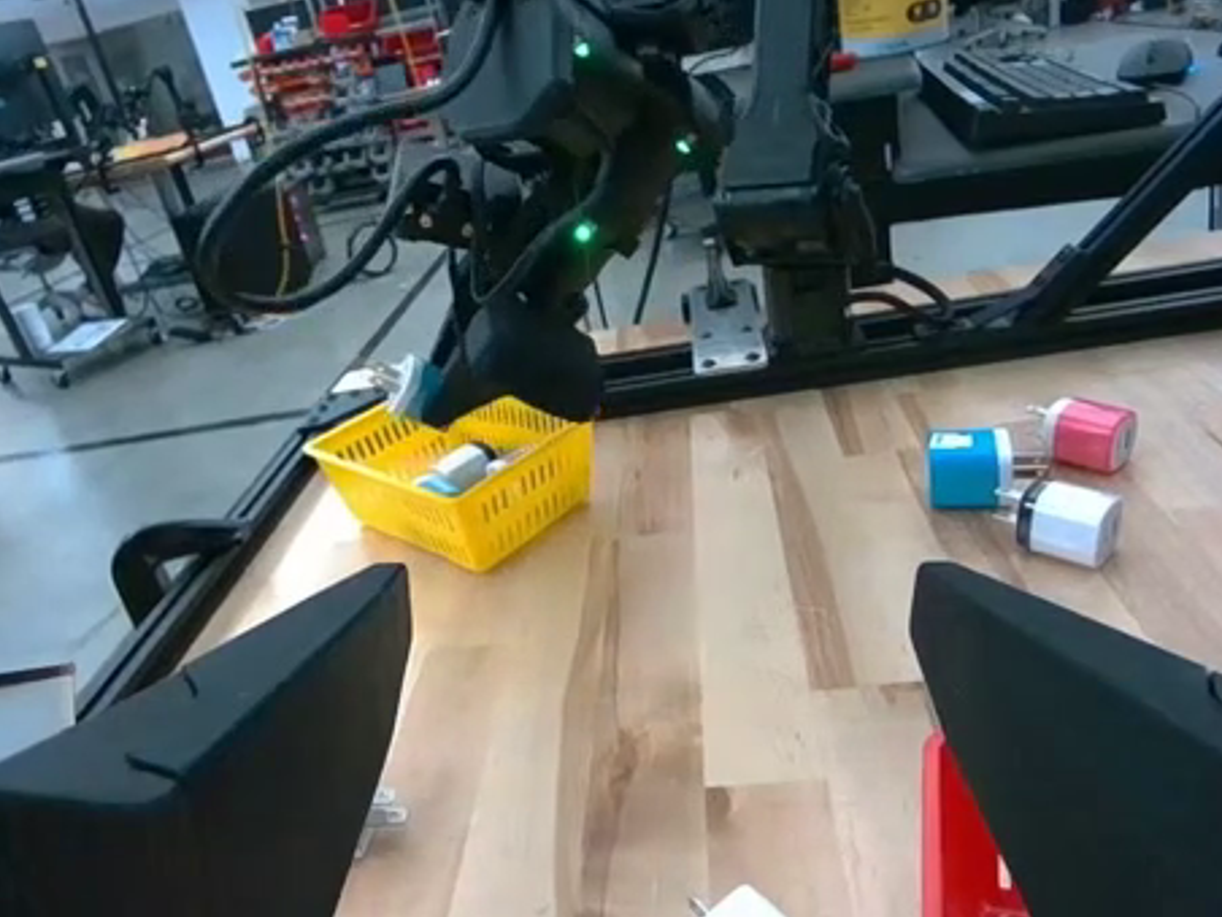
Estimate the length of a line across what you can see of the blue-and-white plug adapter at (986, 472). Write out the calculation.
True size ≈ 3.9 cm
Edges: (986, 428), (986, 509)
Size in pixels = 509 - 428 = 81 px
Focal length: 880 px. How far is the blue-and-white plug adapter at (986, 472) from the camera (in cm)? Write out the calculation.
Distance = focal length × true size / size in pixels = 880 × 3.9 / 81 = 42.4 cm
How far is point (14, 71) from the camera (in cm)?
365.8
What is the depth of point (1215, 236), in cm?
63.7
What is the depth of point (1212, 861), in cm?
6.2
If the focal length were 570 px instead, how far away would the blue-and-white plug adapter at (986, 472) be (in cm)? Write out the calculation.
Distance = focal length × true size / size in pixels = 570 × 3.9 / 81 = 27.4 cm
